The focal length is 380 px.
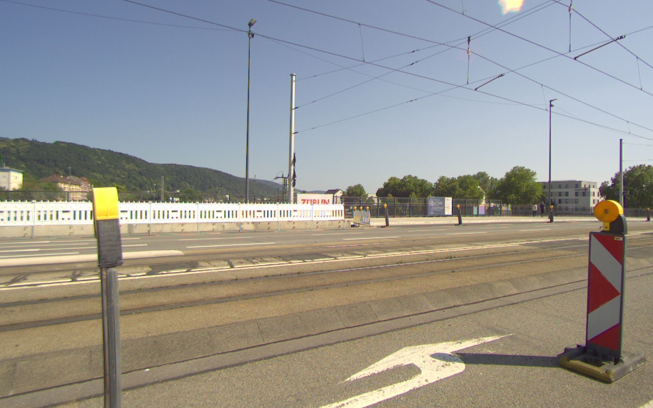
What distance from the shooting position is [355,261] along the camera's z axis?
25.5 ft

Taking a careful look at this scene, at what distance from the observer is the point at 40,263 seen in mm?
7031

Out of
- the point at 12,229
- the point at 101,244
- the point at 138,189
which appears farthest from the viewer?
the point at 138,189

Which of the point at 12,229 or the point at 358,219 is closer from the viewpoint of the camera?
the point at 12,229

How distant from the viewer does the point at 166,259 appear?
7740mm

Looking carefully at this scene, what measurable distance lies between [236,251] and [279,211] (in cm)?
1207

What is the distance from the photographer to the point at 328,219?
2248cm

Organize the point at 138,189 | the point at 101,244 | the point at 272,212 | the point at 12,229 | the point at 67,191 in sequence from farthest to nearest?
the point at 138,189, the point at 67,191, the point at 272,212, the point at 12,229, the point at 101,244

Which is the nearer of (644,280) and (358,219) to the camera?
(644,280)

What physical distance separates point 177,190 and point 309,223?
1030cm

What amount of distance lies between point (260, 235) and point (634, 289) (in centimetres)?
1166

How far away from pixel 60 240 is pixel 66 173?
672 cm

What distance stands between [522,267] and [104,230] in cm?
1595

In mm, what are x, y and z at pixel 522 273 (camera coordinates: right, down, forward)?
(3403, 1165, 6812)

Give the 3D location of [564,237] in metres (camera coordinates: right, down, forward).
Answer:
(7.96, 1.08, 13.09)

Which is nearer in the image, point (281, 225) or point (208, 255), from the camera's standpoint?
point (208, 255)

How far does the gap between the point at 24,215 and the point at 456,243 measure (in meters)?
16.2

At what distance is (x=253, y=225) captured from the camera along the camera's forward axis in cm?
2005

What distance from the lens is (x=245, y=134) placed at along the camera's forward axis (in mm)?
23676

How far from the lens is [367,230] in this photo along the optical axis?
18.3 meters

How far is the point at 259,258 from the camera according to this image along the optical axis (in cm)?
781

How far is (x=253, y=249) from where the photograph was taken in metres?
9.46

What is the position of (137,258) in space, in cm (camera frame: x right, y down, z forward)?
(-395, 110, 787)
